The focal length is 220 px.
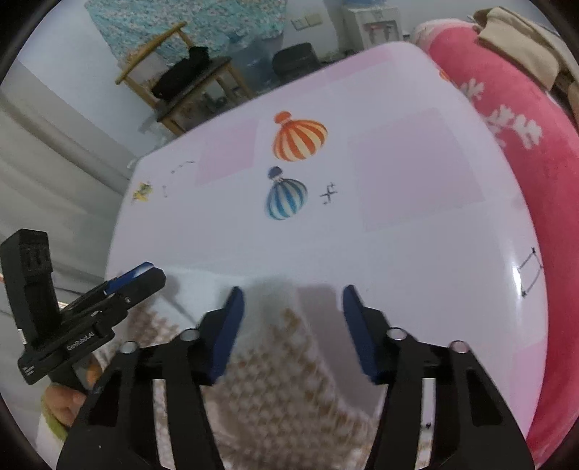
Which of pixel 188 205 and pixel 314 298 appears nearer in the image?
pixel 314 298

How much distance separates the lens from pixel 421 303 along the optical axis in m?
0.117

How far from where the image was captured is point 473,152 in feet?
0.397

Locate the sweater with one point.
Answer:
(282, 380)

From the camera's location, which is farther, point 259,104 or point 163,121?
point 163,121

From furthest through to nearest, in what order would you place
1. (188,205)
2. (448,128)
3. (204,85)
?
(204,85) > (188,205) > (448,128)

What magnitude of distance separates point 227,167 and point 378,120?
6.79 inches

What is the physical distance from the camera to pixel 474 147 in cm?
12.1

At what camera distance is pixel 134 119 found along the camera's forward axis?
1022 mm

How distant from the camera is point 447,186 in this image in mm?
127

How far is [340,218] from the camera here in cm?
16.6

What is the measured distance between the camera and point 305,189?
0.189 meters

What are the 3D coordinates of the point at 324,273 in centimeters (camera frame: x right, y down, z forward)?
(2.0, 2.5, 15.7)

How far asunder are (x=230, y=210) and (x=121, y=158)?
1.386 meters

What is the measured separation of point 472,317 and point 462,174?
9.8 cm

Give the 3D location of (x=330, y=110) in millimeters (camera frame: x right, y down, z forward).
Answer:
(37, -136, 207)

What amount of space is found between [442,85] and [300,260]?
8.75 inches

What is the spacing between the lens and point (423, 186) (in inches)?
5.41
